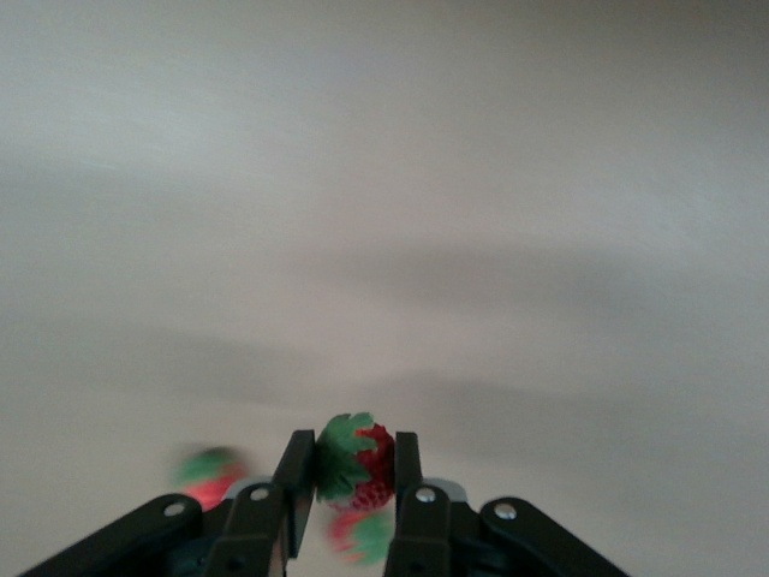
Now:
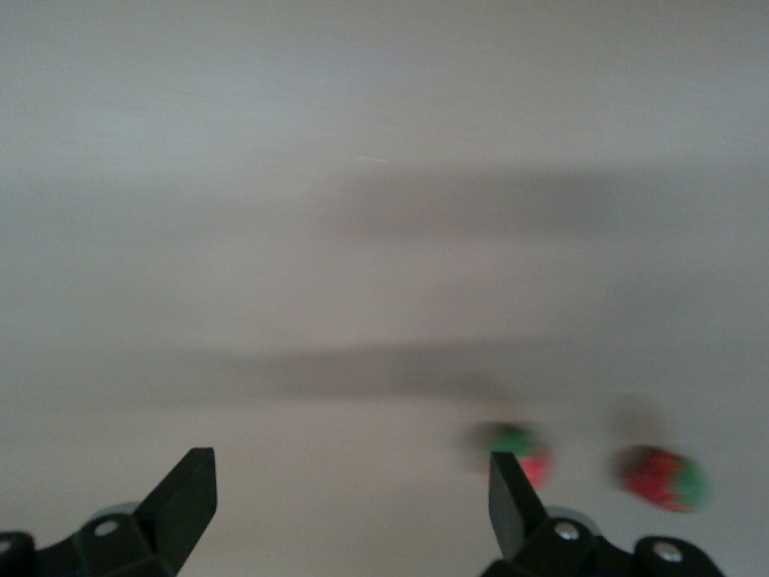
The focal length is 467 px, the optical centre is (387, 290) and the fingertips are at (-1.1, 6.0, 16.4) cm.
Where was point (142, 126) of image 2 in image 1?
out of view
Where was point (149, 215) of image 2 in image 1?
out of view
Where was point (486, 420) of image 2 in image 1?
[192, 441]
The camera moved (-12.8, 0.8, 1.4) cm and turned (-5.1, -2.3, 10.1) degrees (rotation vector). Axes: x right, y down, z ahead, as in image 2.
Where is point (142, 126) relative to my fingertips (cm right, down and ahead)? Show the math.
In image 1: out of view, so can't triangulate
Estimated depth ≈ 21.2 cm
Right of the camera ≈ -11.3 cm
Down from the camera ≈ -7.5 cm
Offset = (right, down, depth) - fingertips = (-11.3, -7.5, 21.2) - (-1.1, 6.0, 16.4) = (-10.2, -13.5, 4.8) cm
If I closed now, would that point be between the fingertips? no
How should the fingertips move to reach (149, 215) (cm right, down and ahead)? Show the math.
In image 1: out of view, so can't triangulate
Estimated depth ≈ 22.4 cm
Right of the camera = (x - centre x) · depth / focal length = (149 - 387) · 22.4 / 467 = -11.4 cm
Down from the camera = (y - centre y) · depth / focal length = (215 - 290) · 22.4 / 467 = -3.6 cm
Offset = (right, down, depth) - fingertips = (-11.4, -3.6, 22.4) - (-1.1, 6.0, 16.4) = (-10.3, -9.6, 6.0) cm
If I closed now, would that point be between the fingertips? no
